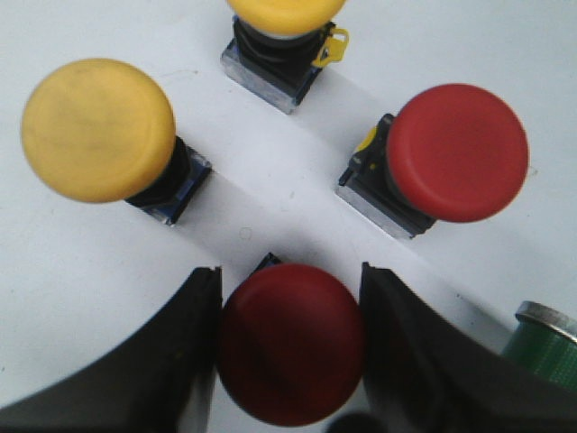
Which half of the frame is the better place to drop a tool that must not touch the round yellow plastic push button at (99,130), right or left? right
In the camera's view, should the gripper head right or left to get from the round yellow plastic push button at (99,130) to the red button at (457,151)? right
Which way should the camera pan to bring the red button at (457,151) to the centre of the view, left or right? right
